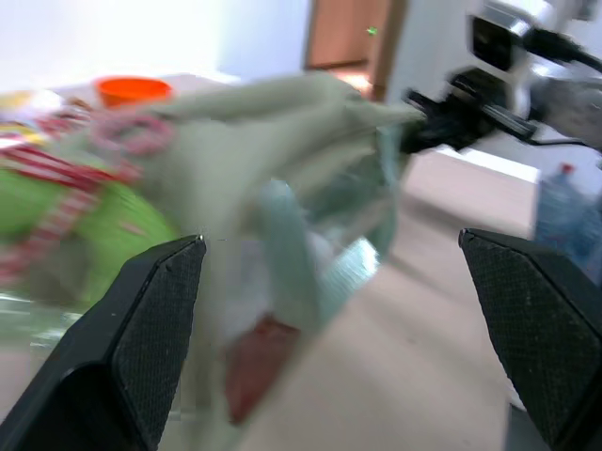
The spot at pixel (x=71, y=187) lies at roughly 5.0 inches from the camera.
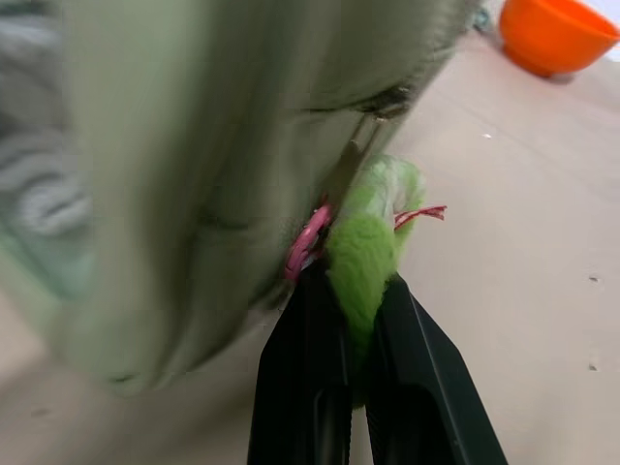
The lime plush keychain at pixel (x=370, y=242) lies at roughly 2.8 inches from the camera.
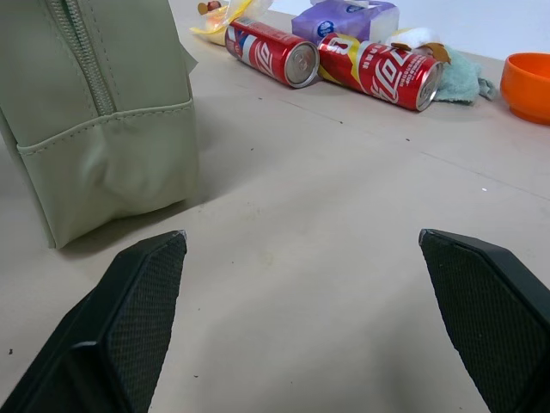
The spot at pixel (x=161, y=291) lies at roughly 3.2 inches from the camera.
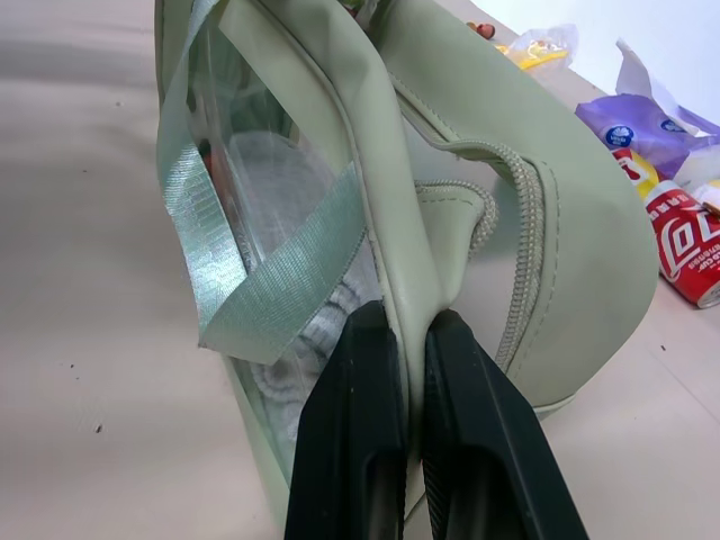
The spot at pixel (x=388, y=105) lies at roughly 3.9 inches from the camera.
